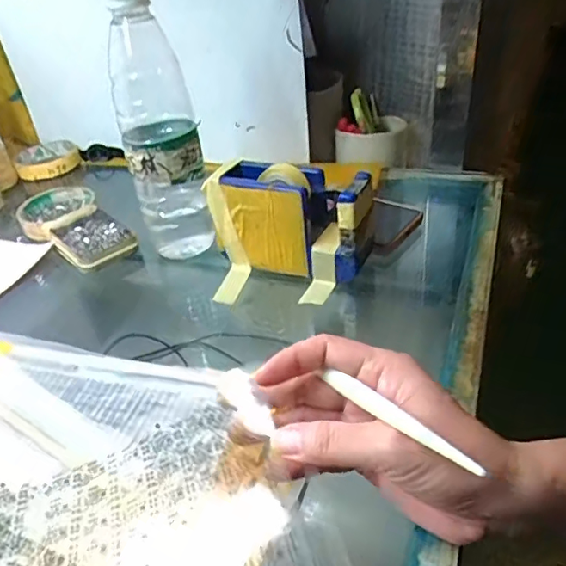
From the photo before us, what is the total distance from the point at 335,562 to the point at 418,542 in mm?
52

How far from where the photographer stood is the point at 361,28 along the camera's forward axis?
0.690 metres

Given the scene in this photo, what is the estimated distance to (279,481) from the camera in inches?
10.53

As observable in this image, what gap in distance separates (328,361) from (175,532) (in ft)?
0.383

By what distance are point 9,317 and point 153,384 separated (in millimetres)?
560

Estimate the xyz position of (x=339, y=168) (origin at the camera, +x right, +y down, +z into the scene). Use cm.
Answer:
(6.4, -13.0, 61.5)

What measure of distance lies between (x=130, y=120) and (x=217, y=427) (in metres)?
0.281

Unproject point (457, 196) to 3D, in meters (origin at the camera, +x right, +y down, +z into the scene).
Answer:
(0.192, -0.095, 0.598)

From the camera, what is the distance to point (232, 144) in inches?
27.01

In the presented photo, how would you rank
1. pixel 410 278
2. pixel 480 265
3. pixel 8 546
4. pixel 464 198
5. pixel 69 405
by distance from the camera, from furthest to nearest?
pixel 410 278 → pixel 464 198 → pixel 480 265 → pixel 69 405 → pixel 8 546

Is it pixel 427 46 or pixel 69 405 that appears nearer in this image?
pixel 69 405

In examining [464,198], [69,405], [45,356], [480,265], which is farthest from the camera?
[464,198]

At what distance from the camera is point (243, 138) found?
0.669 m

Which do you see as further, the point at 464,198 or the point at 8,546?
the point at 464,198

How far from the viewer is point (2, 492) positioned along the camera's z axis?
0.991 ft

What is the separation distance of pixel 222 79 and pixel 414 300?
35.6 cm

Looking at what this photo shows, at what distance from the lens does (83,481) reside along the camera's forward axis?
298 mm

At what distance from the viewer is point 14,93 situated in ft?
2.480

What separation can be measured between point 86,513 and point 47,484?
3.4cm

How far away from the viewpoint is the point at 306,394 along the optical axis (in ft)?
0.964

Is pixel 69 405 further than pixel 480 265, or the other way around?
pixel 480 265

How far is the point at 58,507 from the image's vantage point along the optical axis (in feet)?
0.948

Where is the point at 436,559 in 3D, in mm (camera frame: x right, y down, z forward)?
(75, 136, 260)
